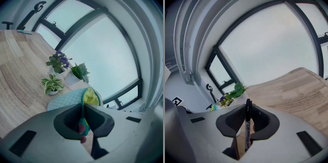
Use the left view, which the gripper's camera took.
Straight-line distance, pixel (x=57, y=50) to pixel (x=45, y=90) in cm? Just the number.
85.9
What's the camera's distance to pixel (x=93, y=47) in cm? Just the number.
71.0
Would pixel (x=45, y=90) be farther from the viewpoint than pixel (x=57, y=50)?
No
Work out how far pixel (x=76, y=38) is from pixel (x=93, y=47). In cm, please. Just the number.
33.1
